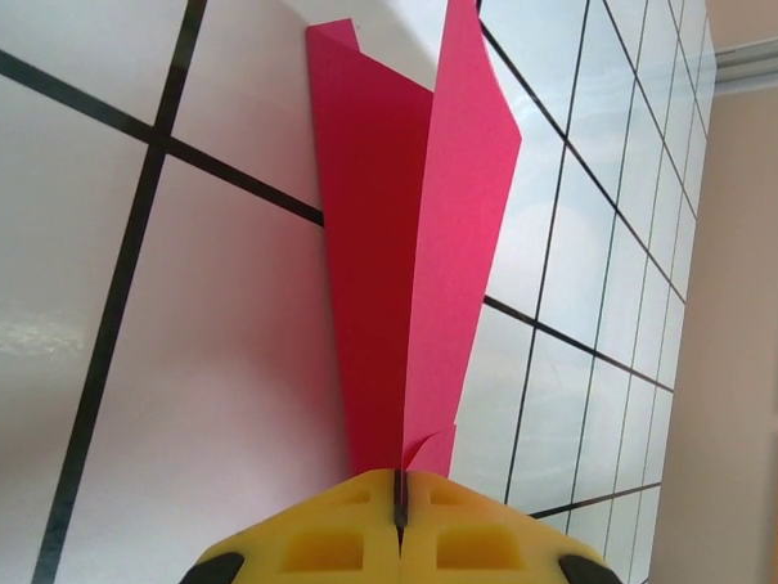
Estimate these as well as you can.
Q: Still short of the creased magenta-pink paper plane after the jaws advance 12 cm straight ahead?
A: nope
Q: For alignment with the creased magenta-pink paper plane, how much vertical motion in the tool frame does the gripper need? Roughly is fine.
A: 4 cm up
